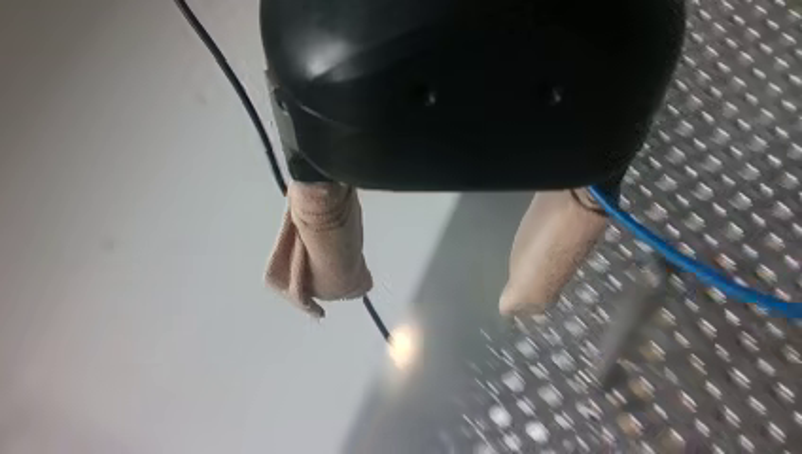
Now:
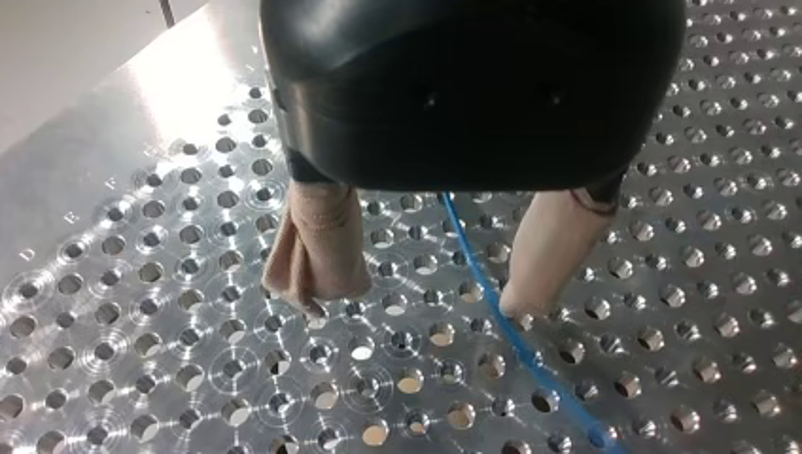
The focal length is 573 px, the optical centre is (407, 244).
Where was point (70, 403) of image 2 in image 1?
out of view
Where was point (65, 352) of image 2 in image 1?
out of view
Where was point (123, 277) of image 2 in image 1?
out of view
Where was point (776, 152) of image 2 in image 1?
out of view
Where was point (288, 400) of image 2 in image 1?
out of view
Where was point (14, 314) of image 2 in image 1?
out of view
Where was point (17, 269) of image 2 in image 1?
out of view
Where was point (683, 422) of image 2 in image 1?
out of view
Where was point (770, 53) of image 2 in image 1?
out of view
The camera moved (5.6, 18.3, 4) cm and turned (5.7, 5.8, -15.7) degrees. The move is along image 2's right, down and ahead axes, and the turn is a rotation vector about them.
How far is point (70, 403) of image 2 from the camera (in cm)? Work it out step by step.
Match in image 1: out of view, so can't triangulate
Depth by eye ≈ 18.7 cm
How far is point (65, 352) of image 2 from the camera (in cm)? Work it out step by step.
Match in image 1: out of view, so can't triangulate
Depth by eye ≈ 19.6 cm
